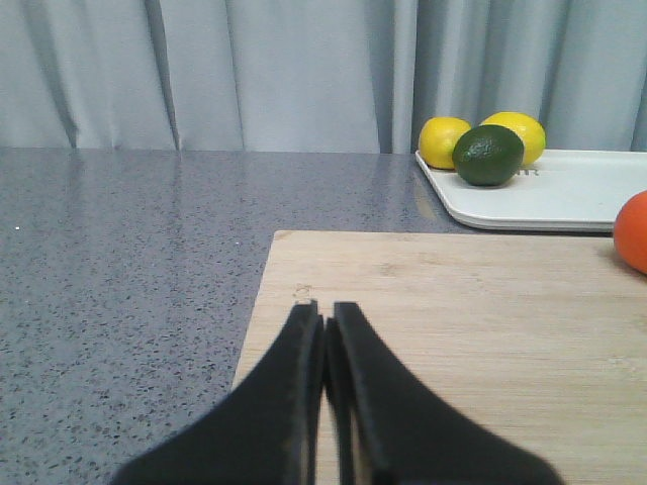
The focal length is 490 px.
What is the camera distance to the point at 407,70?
661 millimetres

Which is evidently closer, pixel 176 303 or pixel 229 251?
pixel 176 303

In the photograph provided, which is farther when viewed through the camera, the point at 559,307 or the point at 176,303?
the point at 176,303

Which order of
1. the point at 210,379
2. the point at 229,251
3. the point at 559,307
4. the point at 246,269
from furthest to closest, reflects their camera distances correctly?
1. the point at 229,251
2. the point at 246,269
3. the point at 559,307
4. the point at 210,379

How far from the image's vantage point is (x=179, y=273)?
0.347 meters

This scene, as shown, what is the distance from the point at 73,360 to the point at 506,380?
0.213 m

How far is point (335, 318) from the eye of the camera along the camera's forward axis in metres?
0.115

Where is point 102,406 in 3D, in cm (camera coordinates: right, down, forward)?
(-10.0, 8.4, 22.5)

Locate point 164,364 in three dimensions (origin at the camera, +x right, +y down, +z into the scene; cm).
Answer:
(-8.2, 7.4, 25.4)

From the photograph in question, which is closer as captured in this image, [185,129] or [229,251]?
[229,251]

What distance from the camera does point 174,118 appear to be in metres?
0.674

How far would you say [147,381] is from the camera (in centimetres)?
24.2

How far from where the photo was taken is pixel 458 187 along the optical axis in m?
0.539

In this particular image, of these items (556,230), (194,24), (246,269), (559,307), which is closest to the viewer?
(559,307)

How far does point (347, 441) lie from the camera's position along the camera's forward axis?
0.296ft

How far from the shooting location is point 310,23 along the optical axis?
63.5 cm

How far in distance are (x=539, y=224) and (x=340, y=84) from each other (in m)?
0.344

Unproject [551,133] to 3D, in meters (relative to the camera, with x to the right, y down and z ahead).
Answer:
(0.333, -0.127, 0.732)

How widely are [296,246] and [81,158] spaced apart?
41.4cm

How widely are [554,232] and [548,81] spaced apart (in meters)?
0.359

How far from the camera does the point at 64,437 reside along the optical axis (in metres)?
0.209

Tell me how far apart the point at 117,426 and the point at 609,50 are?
2.368ft

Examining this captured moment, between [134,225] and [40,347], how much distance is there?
17.6cm
